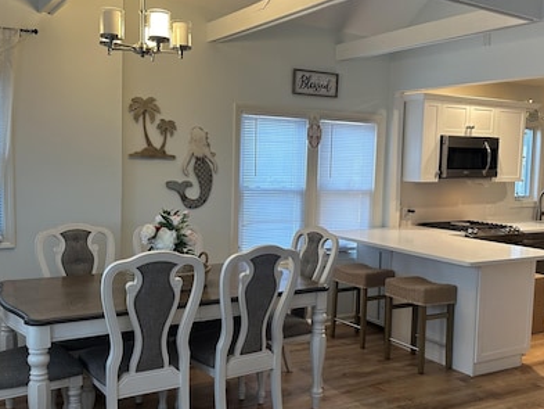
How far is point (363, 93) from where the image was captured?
572 cm

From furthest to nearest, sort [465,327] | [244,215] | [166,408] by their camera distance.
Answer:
[244,215] > [465,327] > [166,408]

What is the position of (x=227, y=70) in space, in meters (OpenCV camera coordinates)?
(-0.36, -1.09, 5.01)

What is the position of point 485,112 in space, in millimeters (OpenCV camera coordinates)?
(2077, -888, 5944)

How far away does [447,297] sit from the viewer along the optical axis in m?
4.30

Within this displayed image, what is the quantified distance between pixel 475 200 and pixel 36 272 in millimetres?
4371

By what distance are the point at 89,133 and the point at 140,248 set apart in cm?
88

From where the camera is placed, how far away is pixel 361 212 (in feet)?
19.2

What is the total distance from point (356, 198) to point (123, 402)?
9.74ft

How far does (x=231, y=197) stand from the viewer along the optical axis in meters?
5.09

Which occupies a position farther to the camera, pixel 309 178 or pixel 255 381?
pixel 309 178

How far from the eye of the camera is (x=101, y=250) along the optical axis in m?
4.43

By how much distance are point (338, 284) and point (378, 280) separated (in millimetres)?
579

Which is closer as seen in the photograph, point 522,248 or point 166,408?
point 166,408

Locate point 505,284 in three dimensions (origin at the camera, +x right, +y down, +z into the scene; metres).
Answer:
(1.68, 0.58, 4.34)

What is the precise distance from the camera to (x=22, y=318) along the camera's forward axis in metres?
2.84

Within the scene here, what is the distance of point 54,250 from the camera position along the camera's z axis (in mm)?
3895

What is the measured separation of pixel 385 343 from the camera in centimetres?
462

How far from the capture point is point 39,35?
407 centimetres

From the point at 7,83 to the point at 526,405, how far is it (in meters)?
3.86

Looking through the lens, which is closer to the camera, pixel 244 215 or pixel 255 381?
pixel 255 381

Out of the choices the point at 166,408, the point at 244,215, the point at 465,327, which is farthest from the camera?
the point at 244,215

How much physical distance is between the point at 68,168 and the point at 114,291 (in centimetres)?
128
